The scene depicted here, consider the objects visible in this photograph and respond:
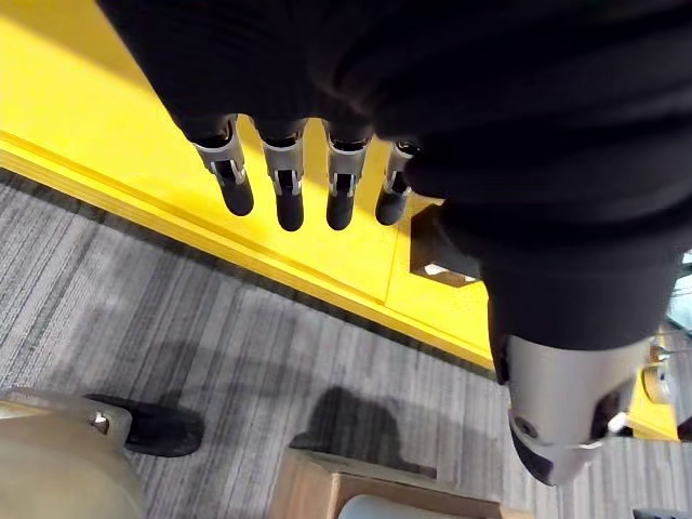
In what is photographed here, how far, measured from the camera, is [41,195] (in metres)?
0.505

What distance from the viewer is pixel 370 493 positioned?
431 millimetres

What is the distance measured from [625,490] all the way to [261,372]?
1.147 meters

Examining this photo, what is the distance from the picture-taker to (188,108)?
0.274 ft

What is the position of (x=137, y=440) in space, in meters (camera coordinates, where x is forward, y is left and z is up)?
(0.481, 0.313, -0.250)

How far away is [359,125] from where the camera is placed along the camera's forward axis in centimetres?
9.5

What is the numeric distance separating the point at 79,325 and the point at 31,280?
0.092 meters

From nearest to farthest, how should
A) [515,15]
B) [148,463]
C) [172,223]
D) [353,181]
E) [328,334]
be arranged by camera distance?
[515,15], [353,181], [172,223], [148,463], [328,334]

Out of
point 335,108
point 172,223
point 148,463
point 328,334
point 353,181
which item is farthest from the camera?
point 328,334

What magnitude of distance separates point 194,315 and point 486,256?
579 mm

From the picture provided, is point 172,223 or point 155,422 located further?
point 155,422

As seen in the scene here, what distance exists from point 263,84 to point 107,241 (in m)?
0.591

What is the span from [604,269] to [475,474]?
2.836ft

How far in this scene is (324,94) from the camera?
0.249 ft

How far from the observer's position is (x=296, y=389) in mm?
601

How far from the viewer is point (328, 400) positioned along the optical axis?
62.8 centimetres

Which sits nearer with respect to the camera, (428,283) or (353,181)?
(353,181)

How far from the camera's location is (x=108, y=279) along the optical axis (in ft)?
1.708

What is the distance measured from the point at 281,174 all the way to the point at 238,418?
0.517 metres

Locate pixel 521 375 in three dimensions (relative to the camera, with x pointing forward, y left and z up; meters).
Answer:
(0.119, -0.062, -0.039)

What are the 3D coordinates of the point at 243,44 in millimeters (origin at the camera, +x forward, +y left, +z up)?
(63, 21, 43)

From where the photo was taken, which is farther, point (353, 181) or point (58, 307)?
point (58, 307)

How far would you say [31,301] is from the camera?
0.472 metres
